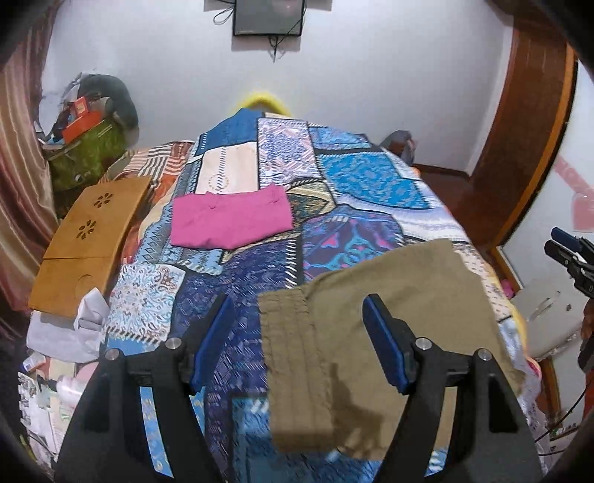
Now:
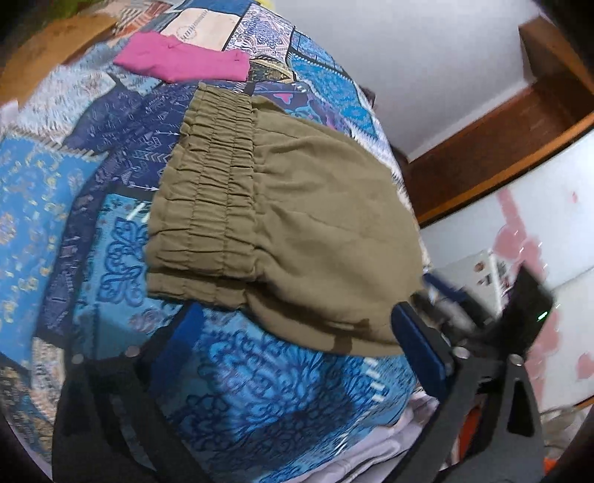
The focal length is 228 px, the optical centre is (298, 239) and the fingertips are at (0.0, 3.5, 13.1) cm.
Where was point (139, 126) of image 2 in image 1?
[229, 332]
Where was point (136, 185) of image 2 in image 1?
[249, 390]
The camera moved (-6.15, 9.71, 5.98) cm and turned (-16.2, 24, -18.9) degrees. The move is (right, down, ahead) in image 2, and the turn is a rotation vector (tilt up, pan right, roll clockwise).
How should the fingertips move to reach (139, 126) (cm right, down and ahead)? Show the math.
In image 1: (229, 332)
Lens distortion: too large to triangulate
Depth by eye ~ 15.2 cm
Right of the camera ~ -14.6 cm
Down from the camera ~ -10.3 cm
From the fingertips = (right, down, depth) - fingertips = (-14.6, -10.3, 15.2) - (0.0, 3.5, 13.1) = (-14.6, -13.8, 2.1) cm
Between the fingers? no
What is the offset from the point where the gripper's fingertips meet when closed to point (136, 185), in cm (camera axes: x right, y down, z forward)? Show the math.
In image 1: (249, 390)
Lens distortion: too large to triangulate
Depth by eye ~ 11.6 cm
Right of the camera ~ -10.4 cm
Down from the camera ~ -3.4 cm
From the fingertips = (right, down, depth) - fingertips = (-10.4, -3.4, 11.6) - (0.0, 3.5, 13.1) = (-10.4, -6.9, -1.5) cm
Between the fingers? no
